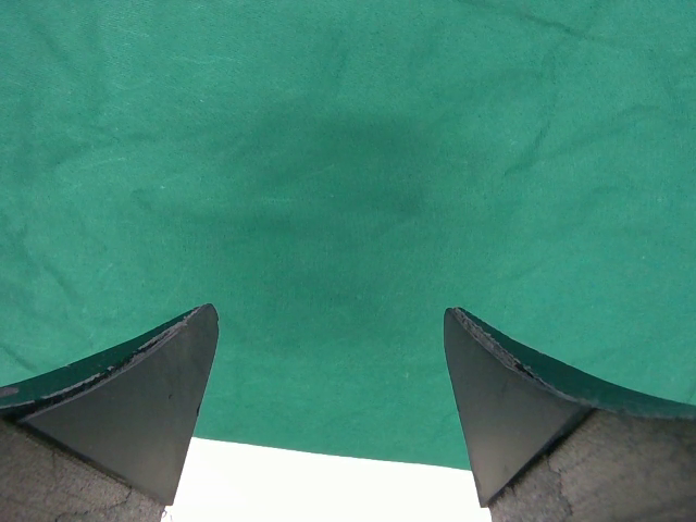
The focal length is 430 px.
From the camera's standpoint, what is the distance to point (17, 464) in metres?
0.061

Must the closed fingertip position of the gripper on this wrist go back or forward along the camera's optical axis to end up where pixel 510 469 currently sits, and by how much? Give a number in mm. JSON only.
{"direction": "back", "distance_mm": 59}

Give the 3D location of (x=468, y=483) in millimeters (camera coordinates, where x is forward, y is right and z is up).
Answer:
(324, 94, -166)

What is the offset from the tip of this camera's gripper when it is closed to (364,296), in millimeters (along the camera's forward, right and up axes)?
(116, 17, -2)

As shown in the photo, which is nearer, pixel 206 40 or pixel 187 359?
pixel 187 359

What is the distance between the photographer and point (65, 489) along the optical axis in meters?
0.071

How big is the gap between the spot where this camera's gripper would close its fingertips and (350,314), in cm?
12.1

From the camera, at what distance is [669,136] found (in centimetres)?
24.8

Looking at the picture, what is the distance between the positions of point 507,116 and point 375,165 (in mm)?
78

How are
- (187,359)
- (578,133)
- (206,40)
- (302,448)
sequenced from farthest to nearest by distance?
1. (302,448)
2. (578,133)
3. (206,40)
4. (187,359)

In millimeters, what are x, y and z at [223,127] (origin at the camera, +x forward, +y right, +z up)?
(227, -65, 74)

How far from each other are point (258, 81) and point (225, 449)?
9.45 inches

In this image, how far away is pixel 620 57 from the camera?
0.759 ft

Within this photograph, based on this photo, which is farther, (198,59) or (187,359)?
(198,59)

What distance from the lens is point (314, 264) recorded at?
256mm

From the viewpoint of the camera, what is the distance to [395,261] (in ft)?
0.853

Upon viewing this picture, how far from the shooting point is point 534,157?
246 millimetres

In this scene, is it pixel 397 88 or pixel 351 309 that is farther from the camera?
pixel 351 309

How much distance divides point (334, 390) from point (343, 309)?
0.060 meters

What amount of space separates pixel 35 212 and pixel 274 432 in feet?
0.652

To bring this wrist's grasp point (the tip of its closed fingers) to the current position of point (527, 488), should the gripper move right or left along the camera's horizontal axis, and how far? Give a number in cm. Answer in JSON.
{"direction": "right", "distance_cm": 4.0}

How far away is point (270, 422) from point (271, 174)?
0.167m

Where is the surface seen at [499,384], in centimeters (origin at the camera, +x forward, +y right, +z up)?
(9.7, 3.5, -2.7)

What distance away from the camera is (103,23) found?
0.207m

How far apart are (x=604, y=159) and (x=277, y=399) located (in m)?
0.252

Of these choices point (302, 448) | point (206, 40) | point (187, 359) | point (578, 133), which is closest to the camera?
point (187, 359)

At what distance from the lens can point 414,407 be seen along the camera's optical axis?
0.973 ft
